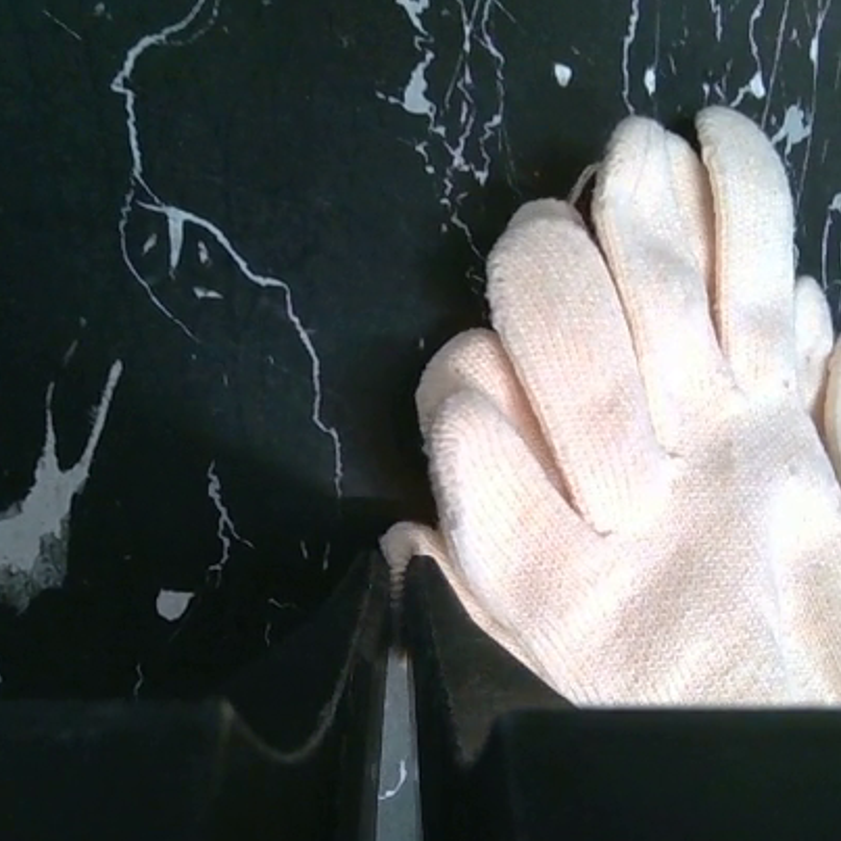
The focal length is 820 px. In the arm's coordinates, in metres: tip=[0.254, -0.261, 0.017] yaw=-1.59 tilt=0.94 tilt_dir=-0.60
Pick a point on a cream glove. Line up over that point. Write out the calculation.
Cream glove: at (687, 526)
Where the gripper would land: (377, 566)
Gap right in the picture: about 0.069 m
Gap up in the picture: about 0.003 m
Picture right, in the arm's axes = (cos(yaw), sin(yaw)) = (cos(-1.59), sin(-1.59)) = (-0.019, -1.000)
Picture up, in the arm's axes = (-sin(yaw), cos(yaw)) = (1.000, -0.019)
Move = gap right * picture right + gap up * picture up = 0.069 * (-0.019, -1.000) + 0.003 * (1.000, -0.019) = (0.002, -0.069) m
Goal = tip + move = (0.254, -0.261) + (0.002, -0.069) = (0.256, -0.330) m
Distance to move = sqrt(0.002^2 + (-0.069)^2) = 0.069 m
Lined up before moving (within 0.02 m)? 0.069 >= 0.02, so no
